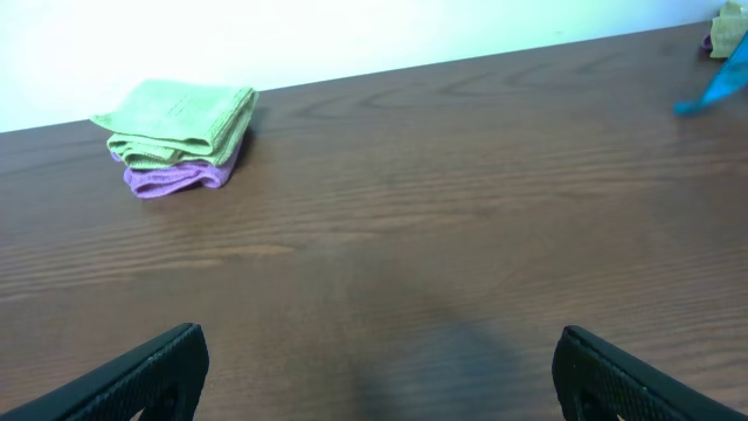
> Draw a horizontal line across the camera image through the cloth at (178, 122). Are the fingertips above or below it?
below
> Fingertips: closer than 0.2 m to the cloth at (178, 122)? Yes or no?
no
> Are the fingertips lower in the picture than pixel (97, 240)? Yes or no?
yes
